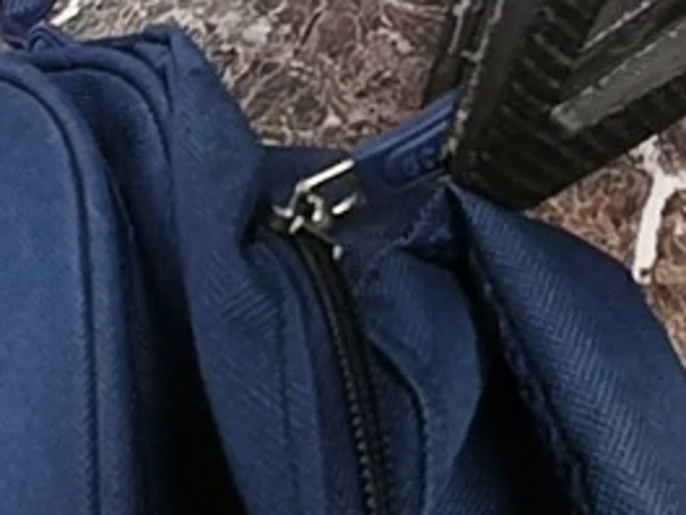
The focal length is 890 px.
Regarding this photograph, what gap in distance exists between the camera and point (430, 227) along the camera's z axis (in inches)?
4.74

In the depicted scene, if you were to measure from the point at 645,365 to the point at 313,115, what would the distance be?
180 mm

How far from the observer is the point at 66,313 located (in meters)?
0.118

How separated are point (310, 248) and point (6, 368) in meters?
0.045

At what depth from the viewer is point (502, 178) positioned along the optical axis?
0.123 metres

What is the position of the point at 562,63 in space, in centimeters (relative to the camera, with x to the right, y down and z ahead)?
(2.9, -2.5, 11.1)

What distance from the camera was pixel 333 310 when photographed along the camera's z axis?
0.338 ft

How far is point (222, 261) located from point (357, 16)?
203mm

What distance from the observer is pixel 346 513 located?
0.279 ft

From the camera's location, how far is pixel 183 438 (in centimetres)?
11.8

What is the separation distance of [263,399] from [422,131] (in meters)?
0.049

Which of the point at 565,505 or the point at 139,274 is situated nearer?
the point at 565,505

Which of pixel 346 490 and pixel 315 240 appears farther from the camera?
pixel 315 240

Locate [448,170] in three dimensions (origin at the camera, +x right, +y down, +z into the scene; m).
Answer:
(0.015, -0.012, 0.124)

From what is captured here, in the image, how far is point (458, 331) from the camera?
112 mm

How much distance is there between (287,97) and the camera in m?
0.279

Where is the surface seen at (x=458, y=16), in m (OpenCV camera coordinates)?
(0.016, -0.033, 0.121)

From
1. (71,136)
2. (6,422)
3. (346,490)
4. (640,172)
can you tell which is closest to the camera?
(346,490)

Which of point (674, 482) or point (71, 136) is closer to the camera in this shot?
point (674, 482)

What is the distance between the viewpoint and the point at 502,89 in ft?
0.372

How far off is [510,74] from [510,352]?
0.035 m

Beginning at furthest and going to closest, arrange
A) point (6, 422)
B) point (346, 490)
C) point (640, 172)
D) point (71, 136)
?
point (640, 172) > point (71, 136) > point (6, 422) > point (346, 490)

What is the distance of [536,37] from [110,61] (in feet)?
0.256
